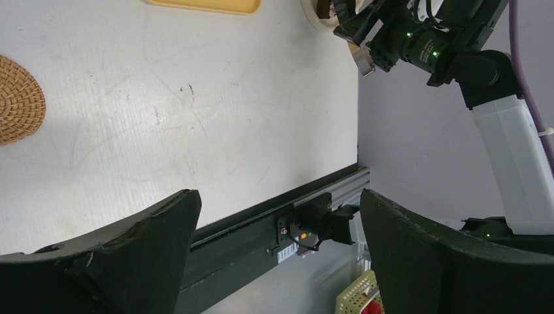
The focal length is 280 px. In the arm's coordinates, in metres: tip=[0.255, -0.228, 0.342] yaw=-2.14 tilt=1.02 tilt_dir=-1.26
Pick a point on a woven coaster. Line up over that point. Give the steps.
Woven coaster: pixel (21, 96)
Going straight down, the gripper lands at: (103, 146)
Gap right in the picture ≈ -0.074 m
Gap up in the picture ≈ 0.060 m
Picture right, in the arm's axes = (cos(yaw), sin(yaw)) = (cos(-2.14), sin(-2.14)) = (-0.539, -0.842)
Picture up, in the arm's axes = (-sin(yaw), cos(yaw)) = (0.842, -0.539)
Move = gap right × picture right + gap up × picture up = -0.074 × (-0.539, -0.842) + 0.060 × (0.842, -0.539) = (0.090, 0.030) m
New position = tip + move = (0.255, -0.228) + (0.090, 0.030) = (0.345, -0.198) m
Distance to move = √(0.090² + 0.030²) = 0.095 m
Already lined up (within 0.02 m)? 0.095 ≥ 0.02, so no
